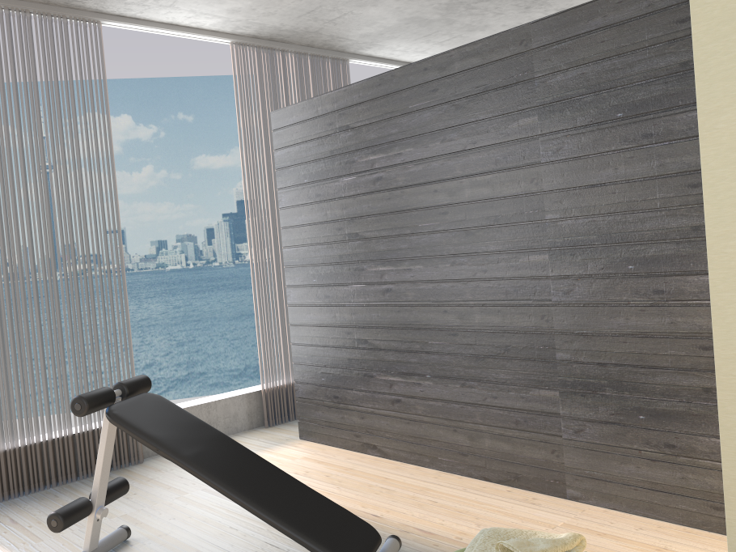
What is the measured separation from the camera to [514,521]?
3.06 m

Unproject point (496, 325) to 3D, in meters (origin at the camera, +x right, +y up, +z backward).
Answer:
(0.62, -0.24, -3.46)

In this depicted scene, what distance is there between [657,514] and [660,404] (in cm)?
46

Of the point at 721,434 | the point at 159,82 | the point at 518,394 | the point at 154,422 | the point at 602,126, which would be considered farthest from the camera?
the point at 159,82

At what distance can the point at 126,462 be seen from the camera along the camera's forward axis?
4379 millimetres

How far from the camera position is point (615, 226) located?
9.75 ft

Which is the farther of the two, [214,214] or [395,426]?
[214,214]

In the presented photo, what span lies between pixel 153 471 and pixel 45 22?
2.70 meters

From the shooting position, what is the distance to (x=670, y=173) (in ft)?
9.16

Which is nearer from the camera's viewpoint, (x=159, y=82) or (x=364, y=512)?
(x=364, y=512)

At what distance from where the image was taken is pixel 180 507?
357cm

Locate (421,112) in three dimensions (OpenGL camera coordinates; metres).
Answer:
(0.28, 0.84, -3.69)

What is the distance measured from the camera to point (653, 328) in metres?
2.89

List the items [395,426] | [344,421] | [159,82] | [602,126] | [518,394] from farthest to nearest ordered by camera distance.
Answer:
[159,82] > [344,421] > [395,426] > [518,394] > [602,126]

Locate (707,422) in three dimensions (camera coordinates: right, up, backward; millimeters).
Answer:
(1300, -563, -2772)

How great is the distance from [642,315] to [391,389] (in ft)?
5.11

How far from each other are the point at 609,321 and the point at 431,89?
57.4 inches

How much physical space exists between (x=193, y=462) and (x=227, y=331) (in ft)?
103

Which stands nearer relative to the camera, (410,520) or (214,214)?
(410,520)

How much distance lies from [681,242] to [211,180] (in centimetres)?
3169

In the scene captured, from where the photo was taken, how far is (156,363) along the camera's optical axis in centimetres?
3261

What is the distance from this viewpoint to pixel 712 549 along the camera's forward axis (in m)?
2.65

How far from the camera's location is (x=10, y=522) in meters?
3.55
